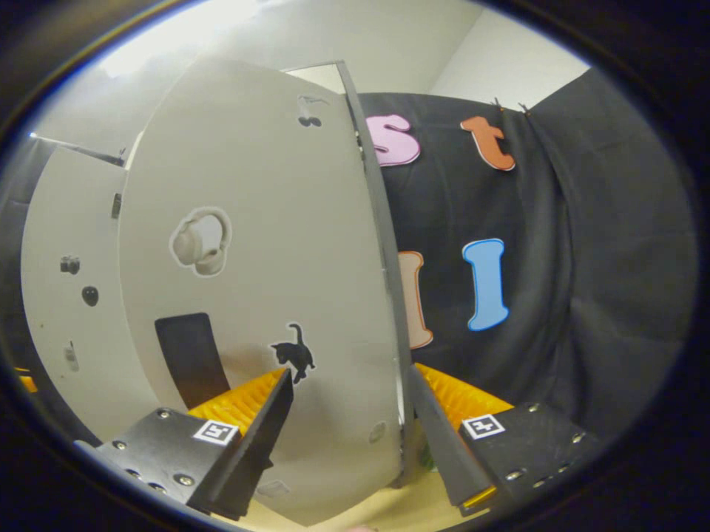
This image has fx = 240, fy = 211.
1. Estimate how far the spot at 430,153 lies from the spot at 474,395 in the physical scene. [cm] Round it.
78
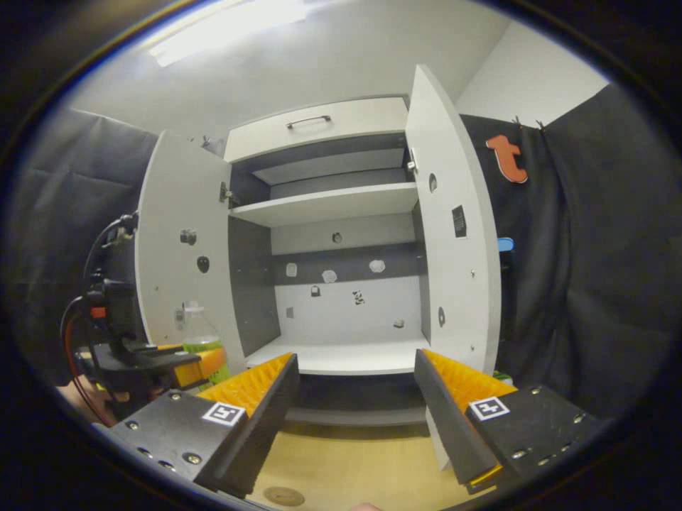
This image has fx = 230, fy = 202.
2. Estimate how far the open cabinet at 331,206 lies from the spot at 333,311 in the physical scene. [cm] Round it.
39
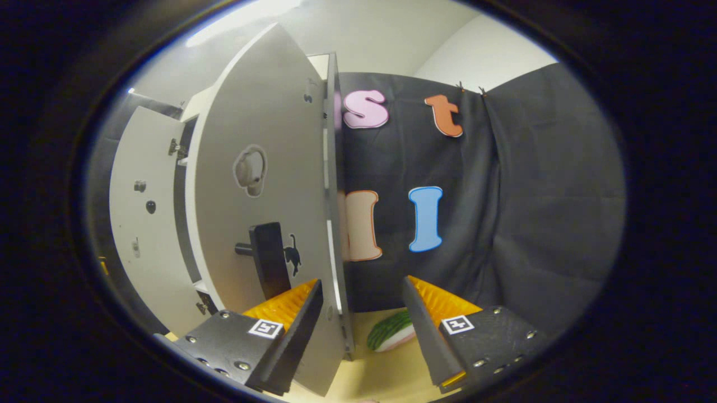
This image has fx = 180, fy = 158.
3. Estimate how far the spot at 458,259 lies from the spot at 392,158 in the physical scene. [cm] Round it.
64
